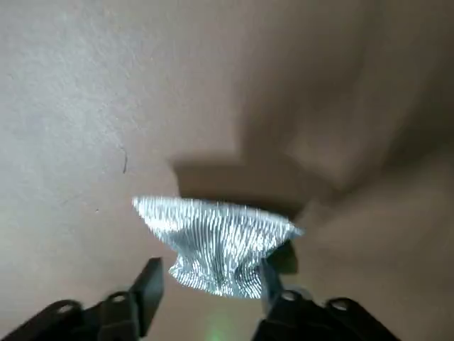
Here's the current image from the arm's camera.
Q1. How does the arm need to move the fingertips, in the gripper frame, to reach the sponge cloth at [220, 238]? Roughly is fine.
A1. Right 0.00 meters; up 0.02 meters; back 0.01 meters

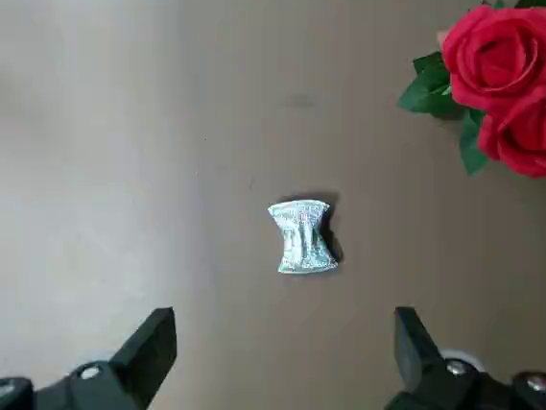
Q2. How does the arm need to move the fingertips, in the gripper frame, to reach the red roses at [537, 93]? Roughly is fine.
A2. Right 0.14 meters; up 0.10 meters; forward 0.07 meters

